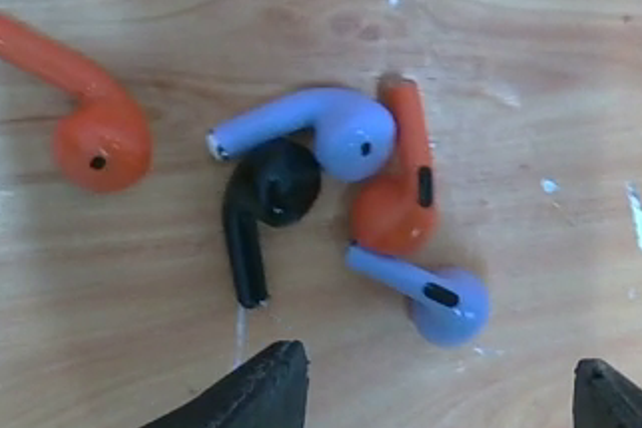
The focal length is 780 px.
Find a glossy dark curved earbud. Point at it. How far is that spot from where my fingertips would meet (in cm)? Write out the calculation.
Where the fingertips would meet: pixel (433, 366), depth ≈ 14.9 cm
Glossy dark curved earbud: pixel (276, 184), depth ≈ 14.0 cm
Forward = object depth - fingertip depth = 14.0 - 14.9 = -0.9 cm
Right of the fingertips ≈ -2.8 cm
Down from the fingertips ≈ -3.4 cm
Straight-line distance = √(forward² + right² + down²) = √((-0.9)² + (-2.8)² + (-3.4)²) = 4.5 cm
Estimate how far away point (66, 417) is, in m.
0.150
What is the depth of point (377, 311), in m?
0.165
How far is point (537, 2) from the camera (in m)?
0.153
